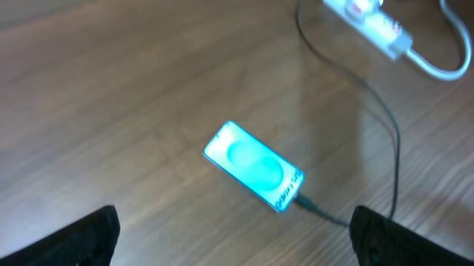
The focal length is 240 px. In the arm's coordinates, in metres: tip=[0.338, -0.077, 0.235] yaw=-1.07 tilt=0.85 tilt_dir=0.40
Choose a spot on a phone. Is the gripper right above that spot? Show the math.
Phone: at (255, 166)
Spot straight below the gripper: (215, 226)
Gap right in the picture ≈ 0.055 m
Gap up in the picture ≈ 0.083 m
Picture right, in the arm's axes = (cos(yaw), sin(yaw)) = (cos(-1.07), sin(-1.07)) = (0.480, -0.877)
Picture up, in the arm's axes = (-sin(yaw), cos(yaw)) = (0.877, 0.480)
Move = gap right * picture right + gap up * picture up = 0.055 * (0.480, -0.877) + 0.083 * (0.877, 0.480) = (0.099, -0.008) m
Goal = tip + move = (0.338, -0.077) + (0.099, -0.008) = (0.437, -0.085) m
Distance to move = sqrt(0.099^2 + (-0.008)^2) = 0.099 m
Lined up (within 0.02 m)? 0.099 >= 0.02, so no
